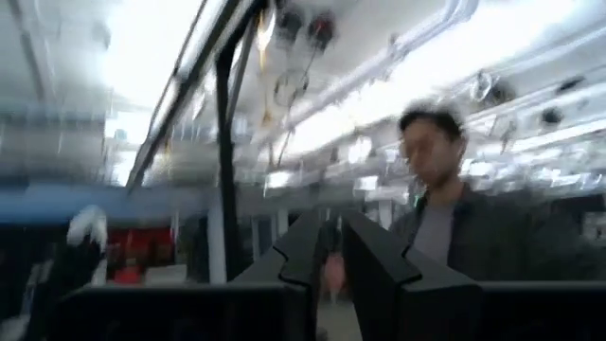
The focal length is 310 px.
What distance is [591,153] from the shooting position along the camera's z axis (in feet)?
12.38

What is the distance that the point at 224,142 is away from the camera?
3.349ft

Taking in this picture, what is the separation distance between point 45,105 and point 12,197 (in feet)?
3.58

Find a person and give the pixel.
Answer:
(436, 190)

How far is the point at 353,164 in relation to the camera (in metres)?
4.41

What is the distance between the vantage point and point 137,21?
2.56 meters

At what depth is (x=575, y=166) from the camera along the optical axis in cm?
381.8

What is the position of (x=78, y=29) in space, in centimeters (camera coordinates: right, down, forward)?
(-196.2, -123.9, 261.6)

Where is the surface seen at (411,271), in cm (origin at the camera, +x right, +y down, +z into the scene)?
(2.2, 2.0, 6.4)

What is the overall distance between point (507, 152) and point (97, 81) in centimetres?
498.9

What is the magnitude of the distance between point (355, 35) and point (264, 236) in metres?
2.87

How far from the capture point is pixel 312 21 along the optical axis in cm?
287.8

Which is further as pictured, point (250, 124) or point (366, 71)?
point (250, 124)

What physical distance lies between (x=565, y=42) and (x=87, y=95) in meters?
4.97

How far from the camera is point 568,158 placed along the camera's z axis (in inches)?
152.51

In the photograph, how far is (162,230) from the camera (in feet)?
13.16

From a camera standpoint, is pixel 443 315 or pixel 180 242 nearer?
pixel 443 315

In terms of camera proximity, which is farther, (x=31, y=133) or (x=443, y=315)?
(x=31, y=133)
